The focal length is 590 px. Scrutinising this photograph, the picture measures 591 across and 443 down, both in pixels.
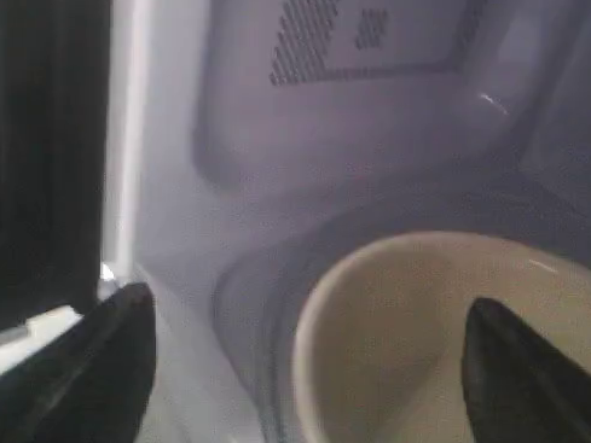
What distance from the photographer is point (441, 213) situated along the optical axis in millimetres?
439

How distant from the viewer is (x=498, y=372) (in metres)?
0.10

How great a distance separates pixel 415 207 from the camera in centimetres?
43.7

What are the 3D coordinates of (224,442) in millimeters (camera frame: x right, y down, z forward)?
(-29, 91, 257)

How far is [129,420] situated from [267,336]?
0.20 m

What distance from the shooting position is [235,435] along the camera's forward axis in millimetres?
261

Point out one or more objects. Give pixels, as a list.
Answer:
- bowl (413, 334)

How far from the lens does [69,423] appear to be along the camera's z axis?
81 mm

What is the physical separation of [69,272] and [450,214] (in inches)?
10.38

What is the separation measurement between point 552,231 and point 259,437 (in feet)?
0.95

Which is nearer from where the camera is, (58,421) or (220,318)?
(58,421)

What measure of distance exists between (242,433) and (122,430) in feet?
0.55

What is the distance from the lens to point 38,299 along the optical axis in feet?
1.01

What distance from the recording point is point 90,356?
0.09m

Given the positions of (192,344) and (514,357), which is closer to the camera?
(514,357)

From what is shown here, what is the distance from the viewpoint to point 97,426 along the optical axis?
0.09 metres

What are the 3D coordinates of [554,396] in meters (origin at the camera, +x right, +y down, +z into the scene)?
(0.035, 0.024, 0.083)
